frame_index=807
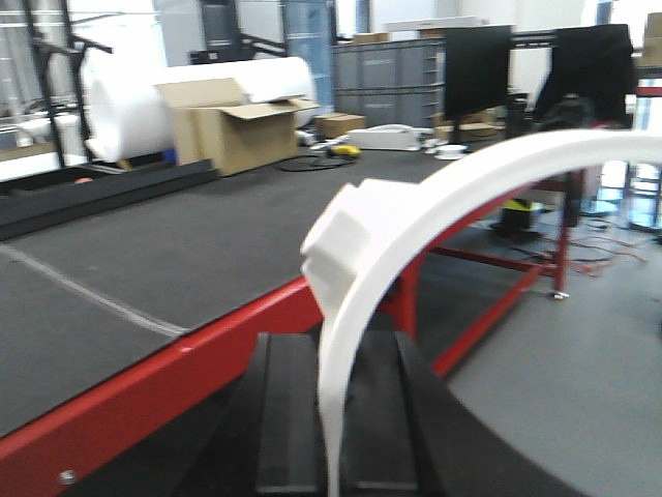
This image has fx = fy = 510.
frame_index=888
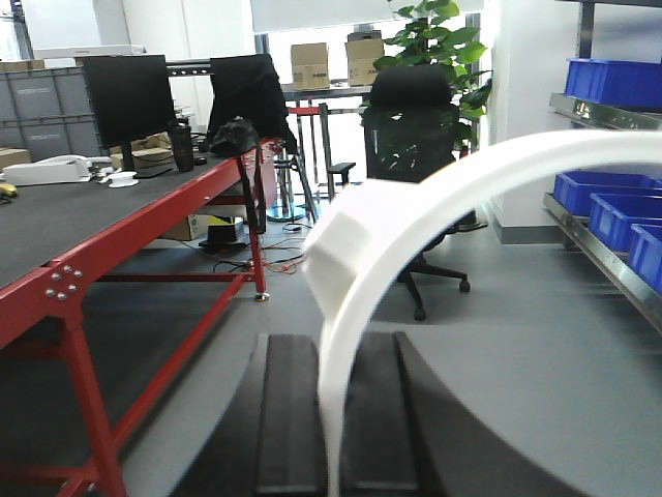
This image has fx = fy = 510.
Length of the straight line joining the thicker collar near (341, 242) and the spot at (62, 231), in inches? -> 59.9 in.
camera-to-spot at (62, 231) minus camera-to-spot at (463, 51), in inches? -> -71.0 in.
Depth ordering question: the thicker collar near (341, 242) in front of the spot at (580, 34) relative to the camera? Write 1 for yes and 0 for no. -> 1
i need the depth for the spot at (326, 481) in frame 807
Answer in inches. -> 3.2 in.
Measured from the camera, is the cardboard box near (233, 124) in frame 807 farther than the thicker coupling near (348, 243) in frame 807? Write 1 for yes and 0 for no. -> 1
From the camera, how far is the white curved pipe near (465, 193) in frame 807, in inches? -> 3.6 in.
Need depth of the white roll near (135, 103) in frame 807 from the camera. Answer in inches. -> 81.7 in.
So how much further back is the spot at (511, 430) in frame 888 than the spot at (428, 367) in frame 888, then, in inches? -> 59.3 in.
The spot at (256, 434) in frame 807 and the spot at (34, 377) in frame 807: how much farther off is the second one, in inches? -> 26.1 in.
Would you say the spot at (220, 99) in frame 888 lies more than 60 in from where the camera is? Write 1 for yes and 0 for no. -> 1
